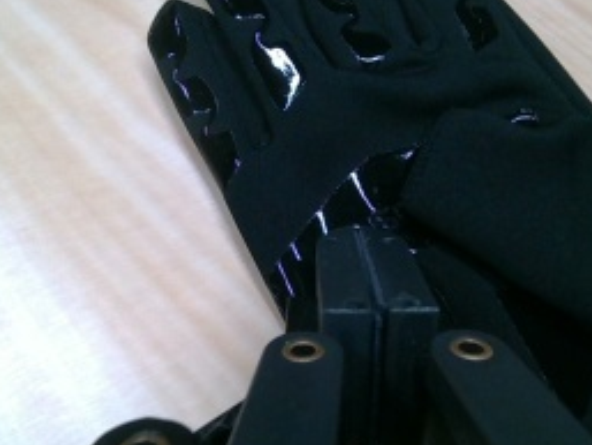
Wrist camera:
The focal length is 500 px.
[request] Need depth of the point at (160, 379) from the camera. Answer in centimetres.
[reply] Roughly 11.1 centimetres.
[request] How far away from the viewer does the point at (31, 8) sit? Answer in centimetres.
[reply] About 15.2 centimetres.
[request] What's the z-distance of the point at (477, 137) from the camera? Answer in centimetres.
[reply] 11.3 centimetres or so.
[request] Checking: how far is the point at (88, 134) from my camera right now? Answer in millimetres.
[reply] 135 millimetres or so.
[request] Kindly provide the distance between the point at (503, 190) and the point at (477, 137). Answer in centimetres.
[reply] Close to 1.4 centimetres.
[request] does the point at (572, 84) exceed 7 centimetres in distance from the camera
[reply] yes
